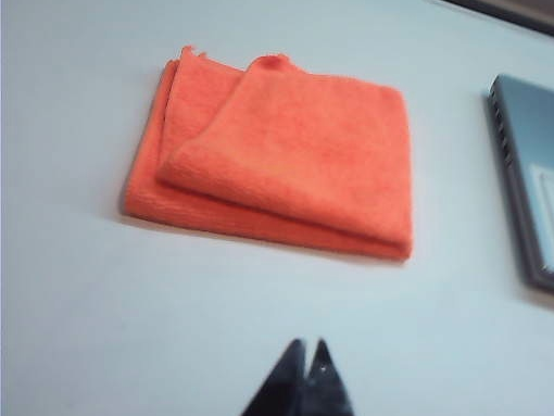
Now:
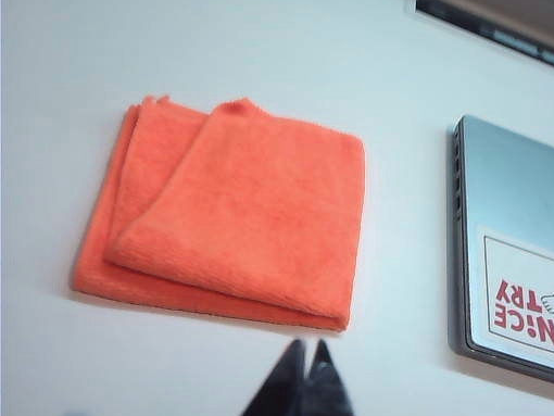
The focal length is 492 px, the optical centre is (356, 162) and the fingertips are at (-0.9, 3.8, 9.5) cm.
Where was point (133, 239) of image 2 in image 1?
[187, 153]
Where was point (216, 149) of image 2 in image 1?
[258, 95]
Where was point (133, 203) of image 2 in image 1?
[180, 135]
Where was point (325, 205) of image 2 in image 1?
[372, 145]
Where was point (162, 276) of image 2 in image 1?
[217, 195]
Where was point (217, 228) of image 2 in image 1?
[268, 159]
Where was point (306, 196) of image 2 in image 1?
[352, 136]
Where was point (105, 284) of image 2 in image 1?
[158, 202]
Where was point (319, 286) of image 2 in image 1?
[378, 211]
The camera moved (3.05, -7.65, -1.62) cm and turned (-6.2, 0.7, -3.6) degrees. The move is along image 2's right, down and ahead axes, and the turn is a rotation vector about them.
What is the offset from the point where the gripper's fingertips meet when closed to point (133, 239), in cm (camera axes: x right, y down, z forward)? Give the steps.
Match in image 1: (187, 153)
Lens distortion: small
Without the rotation = (187, 153) rotated by (6.2, -0.7, 3.6) degrees = (181, 88)
Disparity in y = 88 - 239 = -151 px
Pixels from centre = 88 - 162 = -74 px
Depth = (focal length * move down - pixels from centre * move ahead) / disparity = (492 * (-7.65) - (-74) * (-1.62)) / (-151) = (-3763.8 - 119.88) / (-151) = -3883.68 / (-151) = 25.7 cm
Right of the camera = (x - centre x) * depth / focal length = (133 - 356) * 25.7 / 492 = -11.6 cm
Down from the camera = (y - centre y) * depth / focal length = (239 - 162) * 25.7 / 492 = 4.0 cm
From the fingertips = (right, down, depth) - fingertips = (-11.6, 4.0, 25.7) - (-0.9, 3.8, 9.5) = (-10.7, 0.2, 16.2) cm
Is that point where the fingertips would close? no
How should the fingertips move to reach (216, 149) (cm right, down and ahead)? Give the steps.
Match in image 1: (258, 95)
Lens distortion: small
Without the rotation = (258, 95) rotated by (6.2, -0.7, 3.6) degrees = (256, 33)
Disparity in y = 33 - 149 = -116 px
Pixels from centre = 33 - 162 = -129 px
Depth = (focal length * move down - pixels from centre * move ahead) / disparity = (492 * (-7.65) - (-129) * (-1.62)) / (-116) = (-3763.8 - 208.98) / (-116) = -3972.78 / (-116) = 34.2 cm
Right of the camera = (x - centre x) * depth / focal length = (216 - 356) * 34.2 / 492 = -9.7 cm
Down from the camera = (y - centre y) * depth / focal length = (149 - 162) * 34.2 / 492 = -0.9 cm
From the fingertips = (right, down, depth) - fingertips = (-9.7, -0.9, 34.2) - (-0.9, 3.8, 9.5) = (-8.8, -4.7, 24.7) cm
Is that point where the fingertips would close? no
